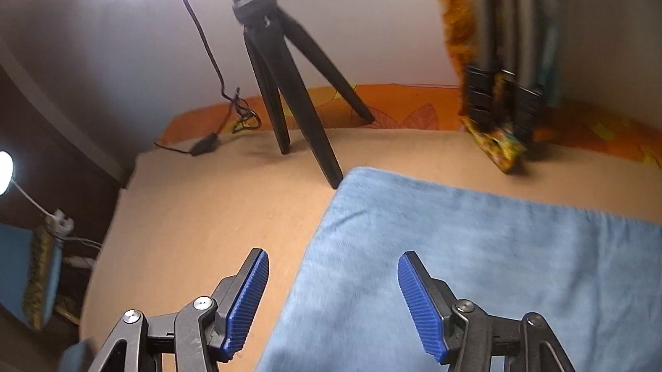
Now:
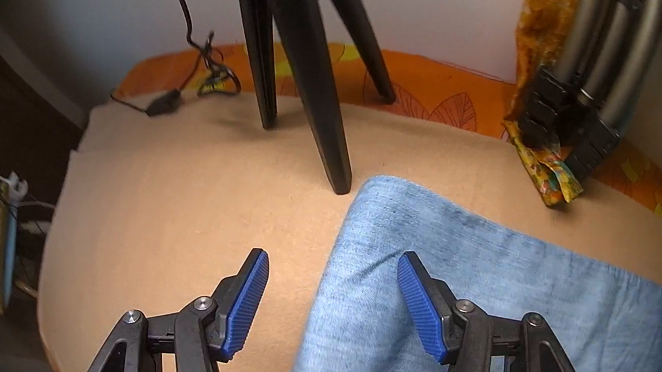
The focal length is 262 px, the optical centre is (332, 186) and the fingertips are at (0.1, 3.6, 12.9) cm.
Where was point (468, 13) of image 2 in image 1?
[415, 42]
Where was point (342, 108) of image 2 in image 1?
[329, 130]
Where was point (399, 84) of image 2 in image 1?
[376, 108]
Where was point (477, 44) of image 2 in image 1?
[431, 64]
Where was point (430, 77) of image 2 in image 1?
[400, 98]
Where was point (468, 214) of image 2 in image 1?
[426, 183]
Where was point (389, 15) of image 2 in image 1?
[361, 60]
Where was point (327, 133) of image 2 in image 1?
[320, 148]
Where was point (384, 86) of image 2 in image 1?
[361, 110]
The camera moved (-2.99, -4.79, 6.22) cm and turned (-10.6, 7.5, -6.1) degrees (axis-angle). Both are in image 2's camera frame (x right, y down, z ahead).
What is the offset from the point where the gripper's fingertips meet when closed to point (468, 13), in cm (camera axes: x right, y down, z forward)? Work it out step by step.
Same point in image 1: (415, 42)
Lens distortion: too large to triangulate
Depth by eye: about 15.9 cm
Right of the camera: about 11.3 cm
Down from the camera: about -14.4 cm
Offset = (right, down, depth) - fingertips = (11.3, -14.4, 15.9) - (0.1, 3.6, 12.9) = (11.2, -18.0, 3.0) cm
Is that point where the fingertips would close? no
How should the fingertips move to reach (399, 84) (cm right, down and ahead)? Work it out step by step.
Same point in image 1: (376, 108)
Lens distortion: small
Without the rotation = (376, 108) rotated by (10.6, -7.5, 6.1) degrees = (354, 57)
Parallax in x = 354 - 399 = -45 px
Pixels from centre = 354 - 332 = 22 px
Depth = (focal length * move right - pixels from centre * move ahead) / parallax = (262 * (-2.99) - 22 * 6.22) / (-45) = (-783.38 - 136.84) / (-45) = -920.22 / (-45) = 20.4 cm
Right of the camera: about 5.7 cm
Down from the camera: about -8.6 cm
Offset = (right, down, depth) - fingertips = (5.7, -8.6, 20.4) - (0.1, 3.6, 12.9) = (5.6, -12.2, 7.5) cm
Is that point where the fingertips would close? no
